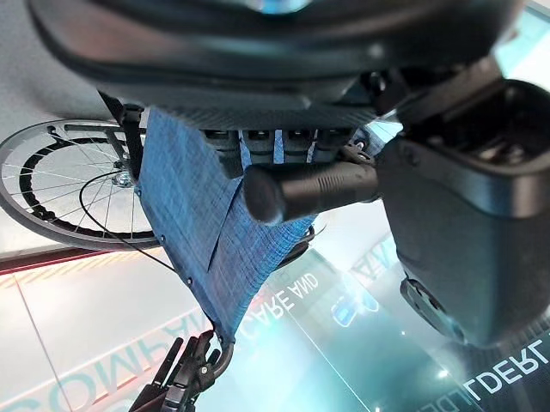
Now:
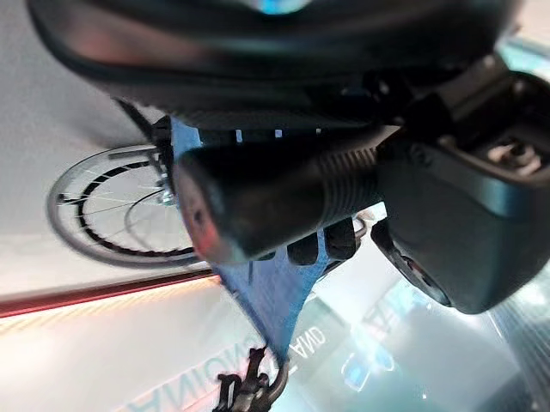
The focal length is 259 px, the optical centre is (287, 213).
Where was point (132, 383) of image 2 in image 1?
[163, 315]
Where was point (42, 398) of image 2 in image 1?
[93, 327]
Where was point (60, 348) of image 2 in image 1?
[101, 289]
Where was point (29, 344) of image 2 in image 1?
[75, 287]
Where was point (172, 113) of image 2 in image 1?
on the gripper
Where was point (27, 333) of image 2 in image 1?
[72, 278]
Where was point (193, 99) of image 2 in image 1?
on the gripper
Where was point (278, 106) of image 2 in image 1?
on the gripper
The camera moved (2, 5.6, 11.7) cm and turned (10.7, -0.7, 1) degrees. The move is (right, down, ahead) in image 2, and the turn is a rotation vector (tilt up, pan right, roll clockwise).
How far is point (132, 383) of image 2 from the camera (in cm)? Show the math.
Same point in image 1: (163, 315)
Lens distortion: small
Corrected for the turn = (163, 315) rotated by (-10.7, 0.7, -1) degrees = (157, 378)
Parallax in x = 157 − 132 = 25 px
Pixels from centre = 157 − 287 = -130 px
Depth = (focal length × move right − pixels from centre × move ahead) / parallax = (259 × 2 − (-130) × 11.7) / 25 = (518 − (-1521)) / 25 = 2039 / 25 = 81.6 cm
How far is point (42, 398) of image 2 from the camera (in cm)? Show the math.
Same point in image 1: (93, 327)
Lens distortion: too large to triangulate
Depth ≈ 65.8 cm
